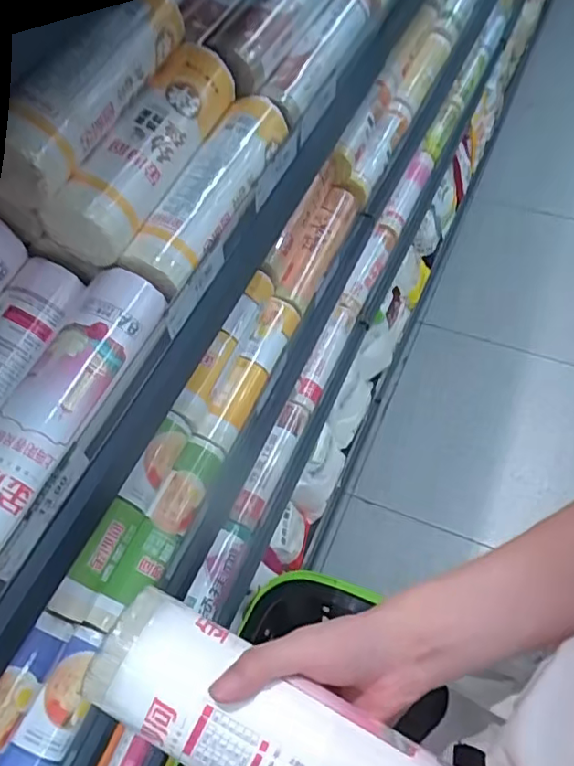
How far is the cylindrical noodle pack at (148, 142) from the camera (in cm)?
51.6
